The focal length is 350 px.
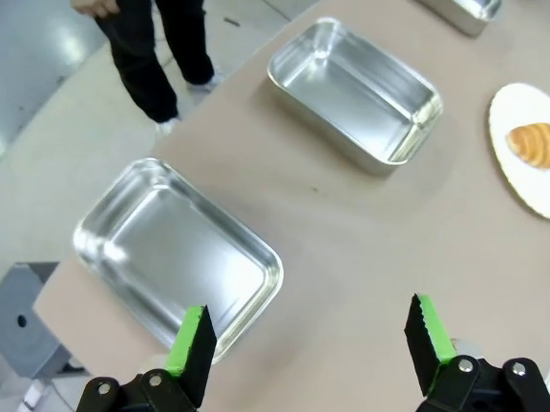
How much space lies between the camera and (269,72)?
353 mm

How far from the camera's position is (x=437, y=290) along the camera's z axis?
1.178 ft

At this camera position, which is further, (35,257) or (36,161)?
(36,161)

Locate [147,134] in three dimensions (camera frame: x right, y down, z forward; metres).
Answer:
(-0.535, -0.301, 1.369)

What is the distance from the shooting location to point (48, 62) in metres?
1.441

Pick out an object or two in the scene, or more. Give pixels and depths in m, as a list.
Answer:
- bread [540,143]: 0.386 m

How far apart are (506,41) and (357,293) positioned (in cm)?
53.0

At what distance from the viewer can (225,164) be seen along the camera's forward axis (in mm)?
382

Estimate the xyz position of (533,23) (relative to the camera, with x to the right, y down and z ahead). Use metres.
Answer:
(0.539, -0.394, 0.508)

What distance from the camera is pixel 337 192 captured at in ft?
1.251

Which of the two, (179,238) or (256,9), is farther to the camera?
(256,9)

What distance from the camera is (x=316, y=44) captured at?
1.333ft

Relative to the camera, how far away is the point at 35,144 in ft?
4.369

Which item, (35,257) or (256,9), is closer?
(35,257)

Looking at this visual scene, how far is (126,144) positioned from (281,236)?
3.971 ft

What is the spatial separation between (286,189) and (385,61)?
0.649 ft

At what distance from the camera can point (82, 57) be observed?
4.761 feet

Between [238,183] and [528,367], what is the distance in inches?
13.00
